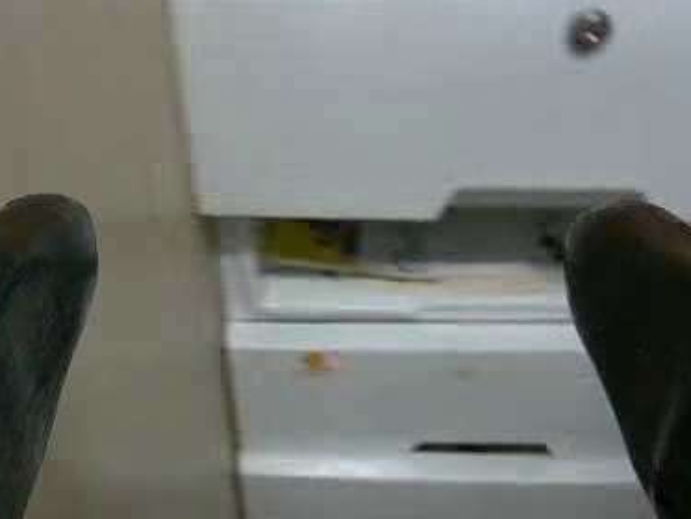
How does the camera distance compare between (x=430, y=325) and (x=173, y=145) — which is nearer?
(x=173, y=145)

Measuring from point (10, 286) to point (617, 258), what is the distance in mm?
67

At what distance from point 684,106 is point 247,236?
0.273 metres

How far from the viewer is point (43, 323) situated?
7.9 centimetres

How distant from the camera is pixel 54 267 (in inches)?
3.20

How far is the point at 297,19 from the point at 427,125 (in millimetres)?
91

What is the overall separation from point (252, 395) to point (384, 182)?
0.738ft

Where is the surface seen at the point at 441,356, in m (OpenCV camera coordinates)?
(0.066, 0.066, 0.543)

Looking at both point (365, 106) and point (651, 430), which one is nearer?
point (651, 430)

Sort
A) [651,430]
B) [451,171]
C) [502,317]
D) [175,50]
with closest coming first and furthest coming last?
[651,430] < [175,50] < [451,171] < [502,317]

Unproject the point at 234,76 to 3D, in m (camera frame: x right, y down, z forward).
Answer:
(-0.057, -0.094, 0.383)

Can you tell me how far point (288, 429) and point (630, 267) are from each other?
54.5 cm

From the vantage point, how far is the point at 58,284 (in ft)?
0.275

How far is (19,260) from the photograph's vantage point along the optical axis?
0.072 m

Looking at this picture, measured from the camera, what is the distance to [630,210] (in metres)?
0.092

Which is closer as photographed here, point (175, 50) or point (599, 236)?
point (599, 236)

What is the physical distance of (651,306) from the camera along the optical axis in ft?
0.275

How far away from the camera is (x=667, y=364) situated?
0.080 metres

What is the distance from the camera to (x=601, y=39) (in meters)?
0.368

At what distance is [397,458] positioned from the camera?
63.7cm

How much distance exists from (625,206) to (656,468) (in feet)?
0.098

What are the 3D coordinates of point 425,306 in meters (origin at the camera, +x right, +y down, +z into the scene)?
(0.055, 0.032, 0.539)

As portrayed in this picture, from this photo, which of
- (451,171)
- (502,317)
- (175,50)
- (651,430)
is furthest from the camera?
(502,317)
